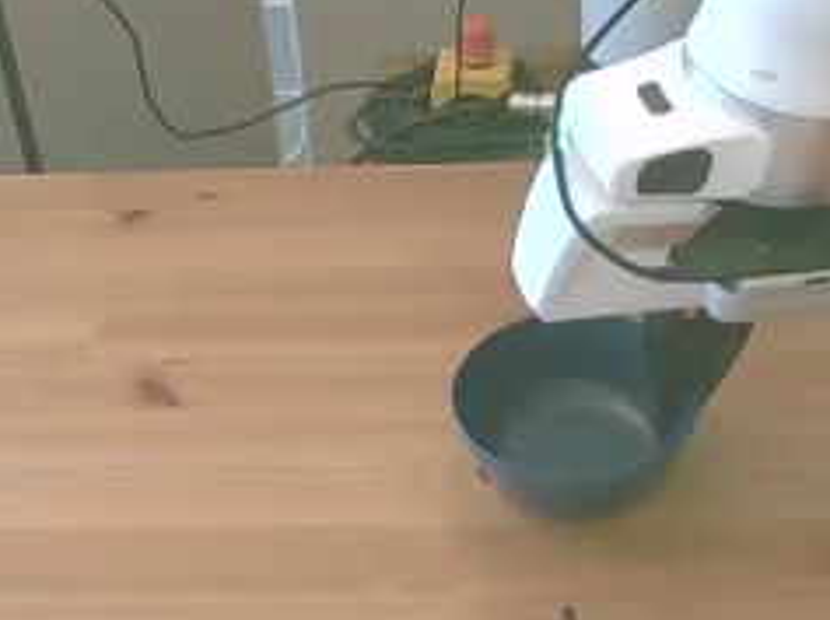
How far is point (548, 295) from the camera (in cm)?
60.5
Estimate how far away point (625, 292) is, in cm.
62.0
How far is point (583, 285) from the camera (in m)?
0.610
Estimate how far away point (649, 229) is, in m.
0.602
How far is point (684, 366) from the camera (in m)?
0.678
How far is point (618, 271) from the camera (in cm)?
61.0
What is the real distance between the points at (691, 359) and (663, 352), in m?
0.016
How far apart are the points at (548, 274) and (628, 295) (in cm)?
4.8
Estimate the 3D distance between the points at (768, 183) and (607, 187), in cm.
6.8
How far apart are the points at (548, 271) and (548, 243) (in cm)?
1.2
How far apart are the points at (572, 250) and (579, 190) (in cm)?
2.6
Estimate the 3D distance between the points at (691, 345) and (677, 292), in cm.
4.9
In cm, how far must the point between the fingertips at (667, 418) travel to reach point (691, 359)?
5.6
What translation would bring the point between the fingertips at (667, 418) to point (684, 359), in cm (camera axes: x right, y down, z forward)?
0.1, -3.4, -4.5
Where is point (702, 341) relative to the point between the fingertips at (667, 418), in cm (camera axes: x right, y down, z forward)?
1.0, -4.3, -4.2
